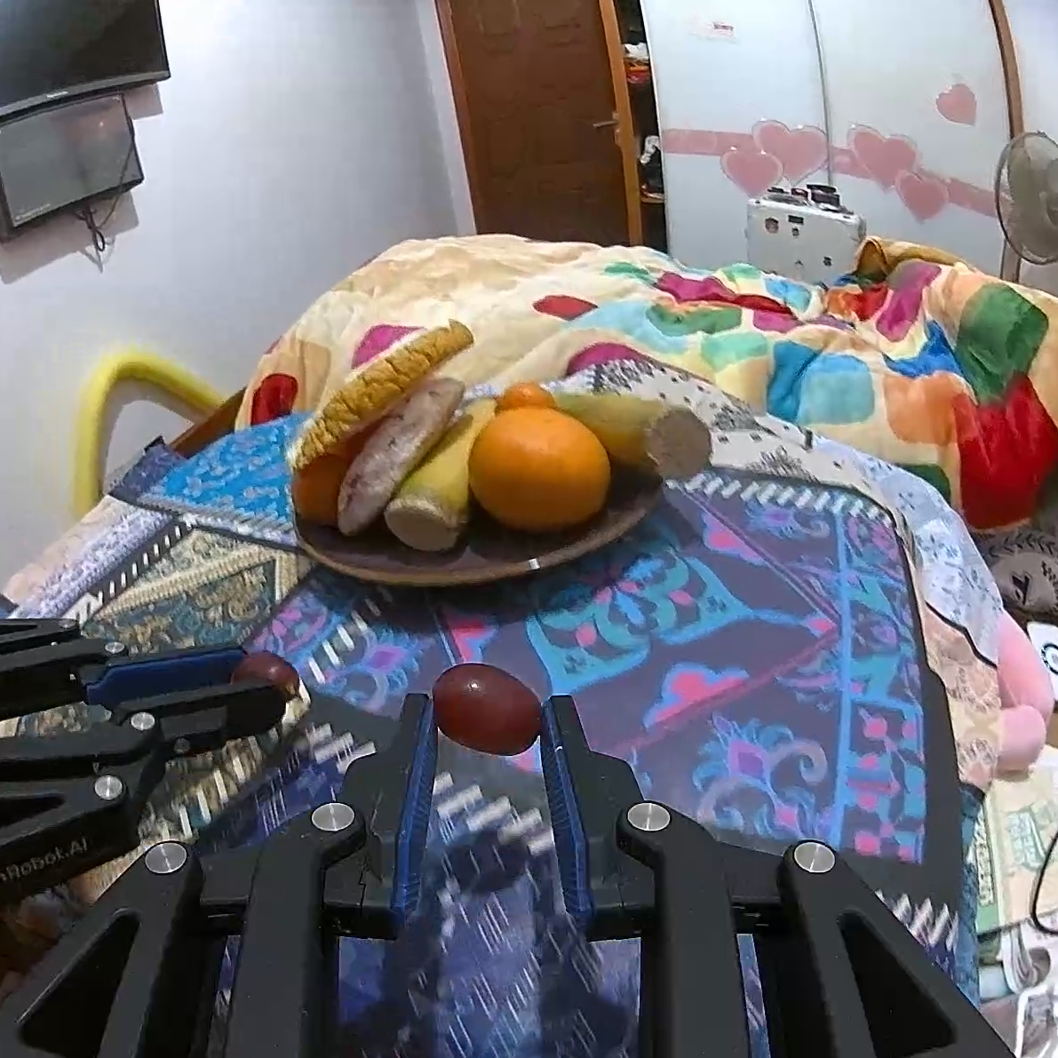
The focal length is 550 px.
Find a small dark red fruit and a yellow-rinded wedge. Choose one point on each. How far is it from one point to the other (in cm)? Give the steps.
Small dark red fruit: pixel (486, 707), depth ≈ 11.4 cm
Yellow-rinded wedge: pixel (664, 439), depth ≈ 21.2 cm
Gap across the image ≈ 11.3 cm
Depth gap = 21.2 - 11.4 = 9.8 cm
Straight-line distance = sqrt(gap across the image^2 + depth gap^2) = sqrt(11.3^2 + 9.8^2) = 15.0 cm
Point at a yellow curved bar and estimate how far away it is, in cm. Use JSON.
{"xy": [121, 367], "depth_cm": 105.0}
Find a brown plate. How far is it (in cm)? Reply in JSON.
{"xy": [490, 551], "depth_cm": 24.4}
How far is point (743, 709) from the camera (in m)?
0.17
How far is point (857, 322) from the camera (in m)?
0.71
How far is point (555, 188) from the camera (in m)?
2.10
